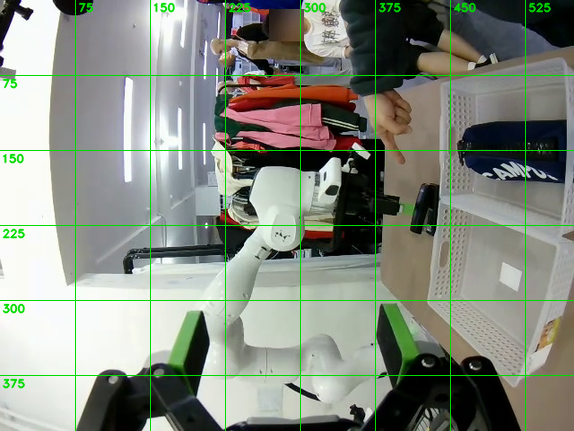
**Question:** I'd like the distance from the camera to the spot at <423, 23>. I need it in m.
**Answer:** Roughly 1.37 m.

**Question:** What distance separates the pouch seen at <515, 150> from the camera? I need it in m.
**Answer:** Somewhere near 0.34 m.

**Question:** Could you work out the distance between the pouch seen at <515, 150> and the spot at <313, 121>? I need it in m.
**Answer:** Around 1.44 m.

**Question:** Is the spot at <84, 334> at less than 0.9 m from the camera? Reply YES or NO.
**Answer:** NO.

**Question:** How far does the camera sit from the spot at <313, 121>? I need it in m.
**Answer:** 1.70 m.

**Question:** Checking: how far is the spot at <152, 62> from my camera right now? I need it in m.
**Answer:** The spot at <152, 62> sits about 3.41 m away.

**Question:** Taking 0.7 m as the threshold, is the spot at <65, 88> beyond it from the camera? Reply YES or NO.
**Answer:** YES.

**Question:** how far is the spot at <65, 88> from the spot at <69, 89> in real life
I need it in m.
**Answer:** Best guess: 0.07 m.

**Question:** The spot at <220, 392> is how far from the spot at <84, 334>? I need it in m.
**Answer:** Best guess: 0.99 m.

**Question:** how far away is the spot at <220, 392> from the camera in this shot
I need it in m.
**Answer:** Estimated at 1.75 m.

